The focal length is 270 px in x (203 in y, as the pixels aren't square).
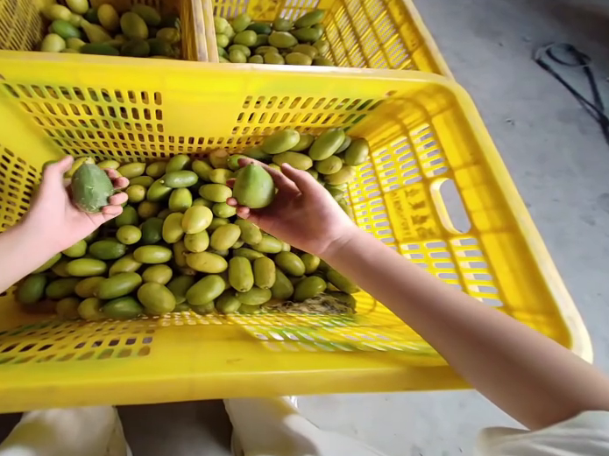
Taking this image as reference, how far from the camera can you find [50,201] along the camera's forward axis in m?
0.182

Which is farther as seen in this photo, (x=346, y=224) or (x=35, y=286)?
(x=35, y=286)

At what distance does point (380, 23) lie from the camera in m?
0.537

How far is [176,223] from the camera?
15.08 inches

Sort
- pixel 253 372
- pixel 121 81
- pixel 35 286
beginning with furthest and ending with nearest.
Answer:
pixel 35 286, pixel 121 81, pixel 253 372

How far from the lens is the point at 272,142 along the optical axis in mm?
424

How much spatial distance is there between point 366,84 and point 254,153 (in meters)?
0.186

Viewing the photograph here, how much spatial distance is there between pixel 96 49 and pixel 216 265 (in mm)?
589

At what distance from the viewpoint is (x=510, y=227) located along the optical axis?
1.205 ft

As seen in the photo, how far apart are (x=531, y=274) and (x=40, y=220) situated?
457mm

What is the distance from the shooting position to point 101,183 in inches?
8.50

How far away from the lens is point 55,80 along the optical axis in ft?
0.699

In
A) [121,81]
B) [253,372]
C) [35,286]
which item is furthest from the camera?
[35,286]

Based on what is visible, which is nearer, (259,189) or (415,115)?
(259,189)

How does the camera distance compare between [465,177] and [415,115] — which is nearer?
[465,177]

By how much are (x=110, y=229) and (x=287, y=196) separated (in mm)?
357

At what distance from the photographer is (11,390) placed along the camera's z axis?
14.2 centimetres

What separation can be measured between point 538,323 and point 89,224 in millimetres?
441

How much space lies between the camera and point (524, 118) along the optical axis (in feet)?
3.192

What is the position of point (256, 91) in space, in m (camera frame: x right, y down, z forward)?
(-0.053, -0.223, 0.322)

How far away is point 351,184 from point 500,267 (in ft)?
0.847

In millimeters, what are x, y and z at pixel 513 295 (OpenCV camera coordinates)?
(183, 81, 370)

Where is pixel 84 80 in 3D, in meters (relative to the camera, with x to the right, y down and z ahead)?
(-0.238, -0.225, 0.227)
